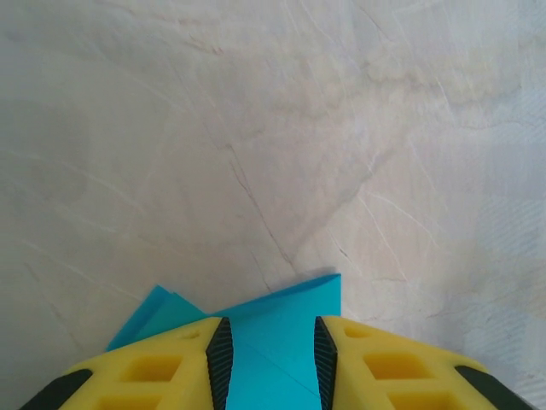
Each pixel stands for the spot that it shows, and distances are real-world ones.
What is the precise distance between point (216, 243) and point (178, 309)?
0.064 feet

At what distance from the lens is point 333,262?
120 mm

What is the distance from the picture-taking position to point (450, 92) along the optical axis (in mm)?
156

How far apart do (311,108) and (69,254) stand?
78mm

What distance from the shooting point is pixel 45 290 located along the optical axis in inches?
2.68

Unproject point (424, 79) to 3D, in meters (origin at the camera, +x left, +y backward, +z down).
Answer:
(-0.067, -0.142, -0.054)

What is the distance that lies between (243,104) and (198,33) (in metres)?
0.020

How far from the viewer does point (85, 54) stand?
0.068m

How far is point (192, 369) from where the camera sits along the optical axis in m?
0.062

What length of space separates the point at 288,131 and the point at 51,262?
70 mm

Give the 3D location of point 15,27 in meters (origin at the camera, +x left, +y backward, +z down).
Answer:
(0.046, -0.061, -0.033)

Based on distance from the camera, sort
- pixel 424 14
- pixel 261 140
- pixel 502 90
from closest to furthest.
pixel 261 140, pixel 424 14, pixel 502 90

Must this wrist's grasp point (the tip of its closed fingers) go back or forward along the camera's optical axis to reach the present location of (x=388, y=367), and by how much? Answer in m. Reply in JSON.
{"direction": "back", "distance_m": 0.023}

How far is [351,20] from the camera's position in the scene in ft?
0.368

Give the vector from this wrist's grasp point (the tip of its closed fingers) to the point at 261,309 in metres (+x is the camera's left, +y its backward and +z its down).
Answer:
(0.003, -0.010, -0.004)

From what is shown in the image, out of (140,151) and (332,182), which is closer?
(140,151)

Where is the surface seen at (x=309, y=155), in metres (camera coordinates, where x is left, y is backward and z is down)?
(-0.013, -0.107, -0.016)

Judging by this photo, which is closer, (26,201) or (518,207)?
(26,201)

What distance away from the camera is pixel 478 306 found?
0.205 meters

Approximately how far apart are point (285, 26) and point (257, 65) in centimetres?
1.6

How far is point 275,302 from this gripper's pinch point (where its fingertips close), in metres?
0.014

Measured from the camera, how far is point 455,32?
0.504ft

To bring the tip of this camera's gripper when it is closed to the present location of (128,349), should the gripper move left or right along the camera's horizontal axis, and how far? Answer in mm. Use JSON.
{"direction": "left", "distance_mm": 30}

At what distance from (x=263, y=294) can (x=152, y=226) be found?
4.1 cm

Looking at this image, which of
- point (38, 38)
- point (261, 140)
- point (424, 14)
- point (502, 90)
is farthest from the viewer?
point (502, 90)

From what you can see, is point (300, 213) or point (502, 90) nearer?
point (300, 213)

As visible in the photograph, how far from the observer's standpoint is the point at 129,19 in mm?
72
